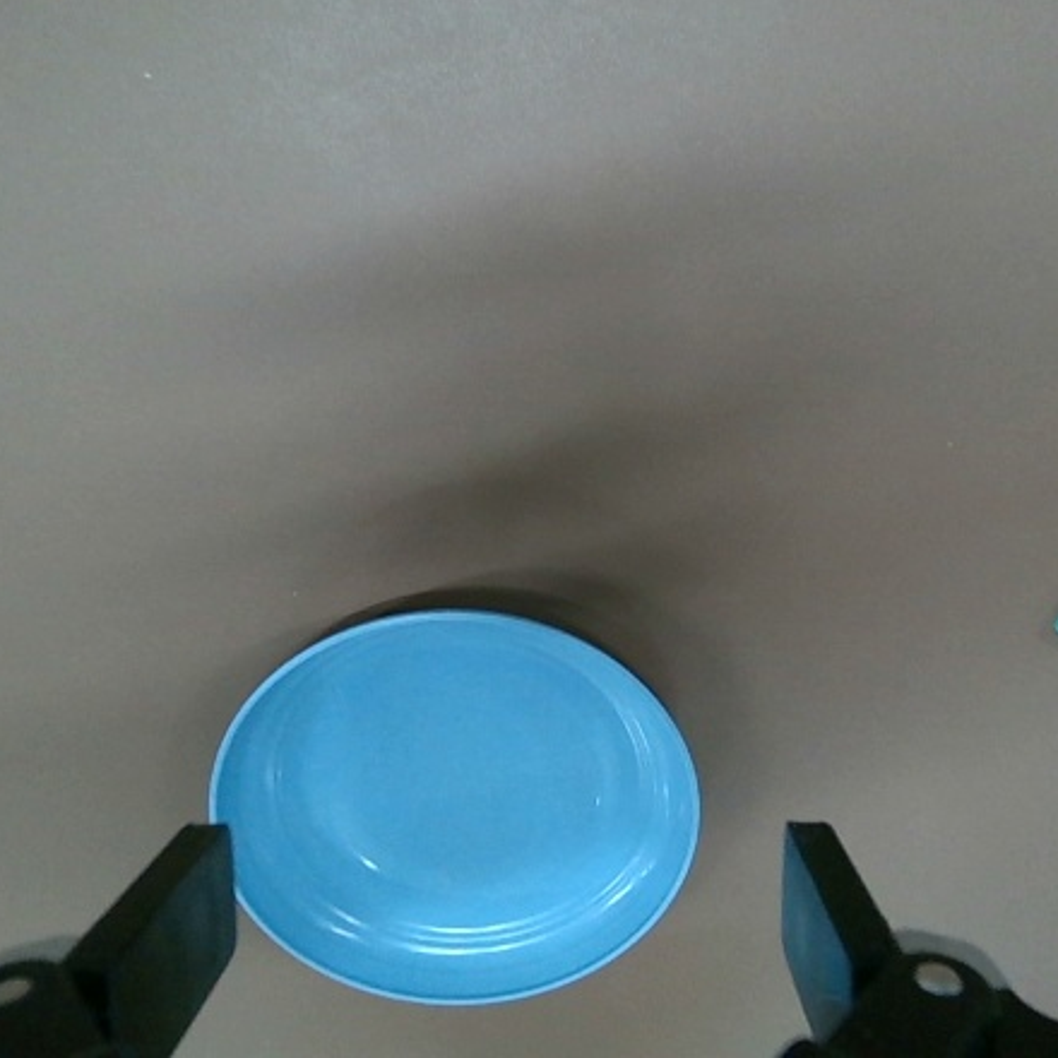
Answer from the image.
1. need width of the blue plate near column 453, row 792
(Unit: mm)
Approximately 194 mm
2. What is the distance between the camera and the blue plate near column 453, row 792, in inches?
Approximately 15.6 in
